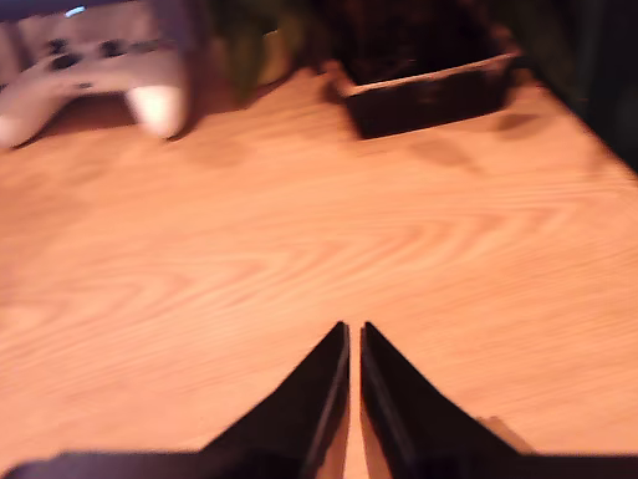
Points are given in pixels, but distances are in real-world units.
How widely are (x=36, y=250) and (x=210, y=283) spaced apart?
12.3 centimetres

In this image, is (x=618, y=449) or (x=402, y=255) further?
(x=402, y=255)

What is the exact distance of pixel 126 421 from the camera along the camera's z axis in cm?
25.8

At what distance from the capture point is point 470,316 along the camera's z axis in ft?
0.88

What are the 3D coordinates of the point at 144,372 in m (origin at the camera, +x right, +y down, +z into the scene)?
(-0.082, 0.063, 0.275)

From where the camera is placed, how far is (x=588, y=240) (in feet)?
0.95

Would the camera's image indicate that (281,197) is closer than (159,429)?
No

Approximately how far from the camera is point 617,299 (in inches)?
10.27

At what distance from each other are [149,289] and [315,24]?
0.22 metres

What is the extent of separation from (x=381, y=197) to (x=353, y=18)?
0.516ft

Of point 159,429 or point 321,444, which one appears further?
point 159,429

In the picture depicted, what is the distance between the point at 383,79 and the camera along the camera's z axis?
42.8 cm

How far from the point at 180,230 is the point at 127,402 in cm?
11.7

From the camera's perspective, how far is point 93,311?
31.1 centimetres

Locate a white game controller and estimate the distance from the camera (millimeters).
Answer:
(77,87), 444 millimeters

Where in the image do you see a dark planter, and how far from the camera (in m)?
(430,93), 0.373 m

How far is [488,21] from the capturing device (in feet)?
1.34

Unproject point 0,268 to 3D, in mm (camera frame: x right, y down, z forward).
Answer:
(-190, 17, 350)

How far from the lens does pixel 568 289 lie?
270mm
